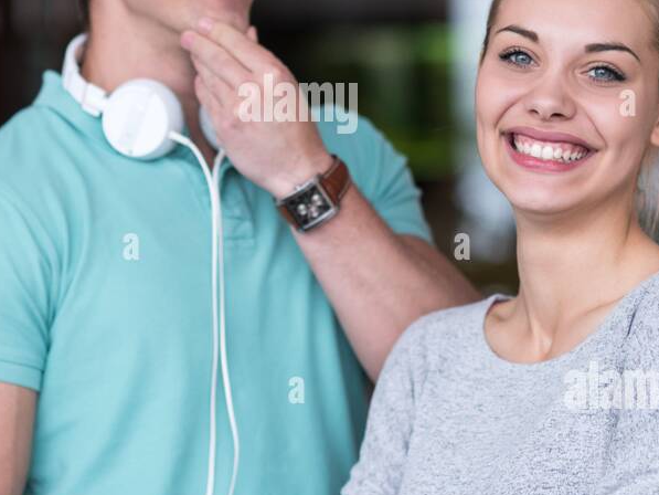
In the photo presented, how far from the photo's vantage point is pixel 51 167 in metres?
1.46

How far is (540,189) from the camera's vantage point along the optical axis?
1325mm

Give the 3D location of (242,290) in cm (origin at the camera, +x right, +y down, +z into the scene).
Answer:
(-8, 4, 151)

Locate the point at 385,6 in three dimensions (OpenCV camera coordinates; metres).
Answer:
(0.26, -1.09, 7.18)

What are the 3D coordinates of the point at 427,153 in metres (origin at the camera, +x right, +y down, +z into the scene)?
(0.16, -0.16, 2.63)

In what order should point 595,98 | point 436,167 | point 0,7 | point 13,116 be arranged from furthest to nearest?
1. point 0,7
2. point 436,167
3. point 13,116
4. point 595,98

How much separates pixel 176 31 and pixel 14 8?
524 cm

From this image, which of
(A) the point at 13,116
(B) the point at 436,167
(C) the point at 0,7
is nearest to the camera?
(A) the point at 13,116

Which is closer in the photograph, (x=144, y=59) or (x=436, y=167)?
(x=144, y=59)

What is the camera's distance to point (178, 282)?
1.47 metres

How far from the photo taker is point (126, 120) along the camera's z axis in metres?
1.48

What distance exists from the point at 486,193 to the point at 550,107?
845mm

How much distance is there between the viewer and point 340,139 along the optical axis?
5.36ft

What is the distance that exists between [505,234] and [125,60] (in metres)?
0.49

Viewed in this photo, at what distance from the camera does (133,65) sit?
152 centimetres

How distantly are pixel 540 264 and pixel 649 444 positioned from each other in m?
0.20

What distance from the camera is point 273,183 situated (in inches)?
57.0

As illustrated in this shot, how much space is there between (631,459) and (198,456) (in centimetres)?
42

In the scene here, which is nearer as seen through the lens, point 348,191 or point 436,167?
point 348,191

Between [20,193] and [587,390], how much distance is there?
1.73ft

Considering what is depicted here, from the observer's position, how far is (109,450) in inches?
56.8

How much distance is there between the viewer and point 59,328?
1417 mm
